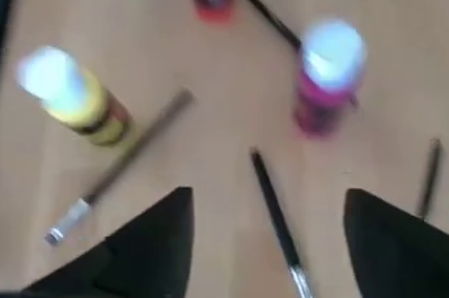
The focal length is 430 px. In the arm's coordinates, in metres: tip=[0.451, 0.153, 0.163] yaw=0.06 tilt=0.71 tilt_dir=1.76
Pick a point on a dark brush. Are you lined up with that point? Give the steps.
Dark brush: pixel (284, 245)
Going straight down, the gripper lands at: (280, 253)
Error right in the picture: about 0.003 m
Error up in the picture: about 0.005 m
Picture right, in the arm's axes = (cos(yaw), sin(yaw)) = (cos(0.06), sin(0.06)) = (0.998, 0.060)
Picture up, in the arm's axes = (-sin(yaw), cos(yaw)) = (-0.060, 0.998)
Move = error right * picture right + error up * picture up = 0.003 * (0.998, 0.060) + 0.005 * (-0.060, 0.998) = (0.003, 0.005) m
Target = tip + move = (0.451, 0.153) + (0.003, 0.005) = (0.454, 0.158) m
Distance to move = sqrt(0.003^2 + 0.005^2) = 0.006 m
Lined up (within 0.02 m)? 0.006 < 0.02, so yes
